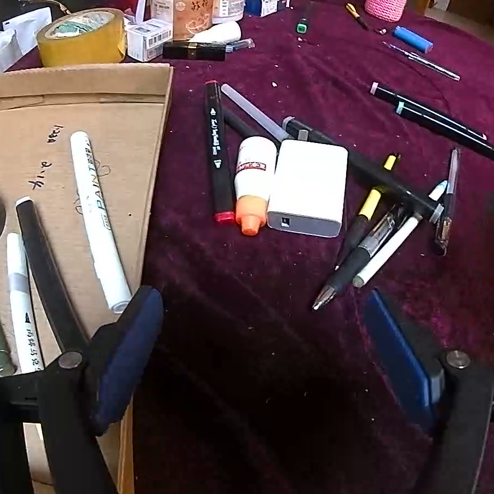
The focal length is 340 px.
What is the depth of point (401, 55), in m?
0.46
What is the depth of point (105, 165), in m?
0.22
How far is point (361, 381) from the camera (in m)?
0.16
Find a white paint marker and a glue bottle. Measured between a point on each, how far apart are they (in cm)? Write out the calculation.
White paint marker: at (106, 260), depth ≈ 16.1 cm
Glue bottle: at (255, 166), depth ≈ 21.9 cm
Gap across the image ≈ 9.4 cm
Depth gap = 21.9 − 16.1 = 5.8 cm
Straight-line distance = √(gap across the image² + depth gap²) = √(9.4² + 5.8²) = 11.0 cm
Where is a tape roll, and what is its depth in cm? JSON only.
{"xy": [91, 35], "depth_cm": 28.8}
